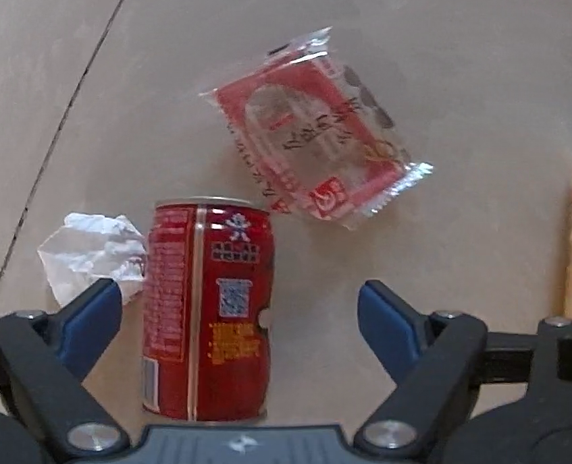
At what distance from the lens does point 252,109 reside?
0.22m

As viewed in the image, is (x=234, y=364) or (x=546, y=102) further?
(x=546, y=102)

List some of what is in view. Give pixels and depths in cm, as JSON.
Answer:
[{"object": "red can", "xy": [206, 309], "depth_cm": 17.0}]

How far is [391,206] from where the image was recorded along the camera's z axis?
0.778 feet

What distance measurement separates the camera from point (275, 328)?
8.73 inches

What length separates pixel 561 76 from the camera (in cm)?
26.7

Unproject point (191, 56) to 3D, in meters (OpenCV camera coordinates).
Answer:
(-0.045, -0.085, 0.231)

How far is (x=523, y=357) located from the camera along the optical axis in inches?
3.61

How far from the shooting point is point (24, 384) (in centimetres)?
7.2

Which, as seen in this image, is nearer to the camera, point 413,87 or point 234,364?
point 234,364

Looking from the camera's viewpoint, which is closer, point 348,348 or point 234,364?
point 234,364

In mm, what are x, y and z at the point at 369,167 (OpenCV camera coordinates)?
(38, -28, 225)

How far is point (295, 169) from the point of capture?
0.713 feet

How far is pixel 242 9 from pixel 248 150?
80 mm

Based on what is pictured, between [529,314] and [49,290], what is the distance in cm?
23.6

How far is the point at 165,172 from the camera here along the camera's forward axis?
0.736 ft

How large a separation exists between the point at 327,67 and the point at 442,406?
0.605ft

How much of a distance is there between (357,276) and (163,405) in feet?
0.35
